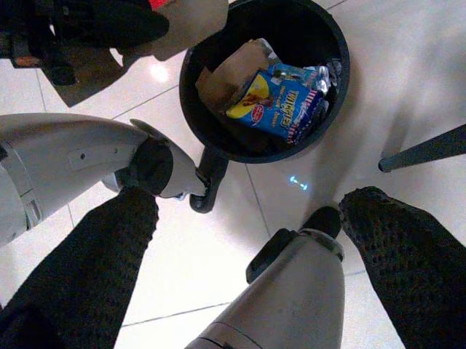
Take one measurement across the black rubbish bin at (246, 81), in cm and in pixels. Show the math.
Physical size ≈ 26.3 cm
Opposite edges: (180, 81), (348, 81)
Size in pixels = 348 - 180 = 168 px
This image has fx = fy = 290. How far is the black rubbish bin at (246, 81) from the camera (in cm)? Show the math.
Depth = focal length * physical size / size in pixels = 290 * 26.3 / 168 = 45.4 cm
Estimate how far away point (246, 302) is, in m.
0.17
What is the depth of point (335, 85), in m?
0.51
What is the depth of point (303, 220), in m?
0.61
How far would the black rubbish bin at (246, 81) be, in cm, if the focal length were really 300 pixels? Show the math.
Depth = focal length * physical size / size in pixels = 300 * 26.3 / 168 = 47.0 cm
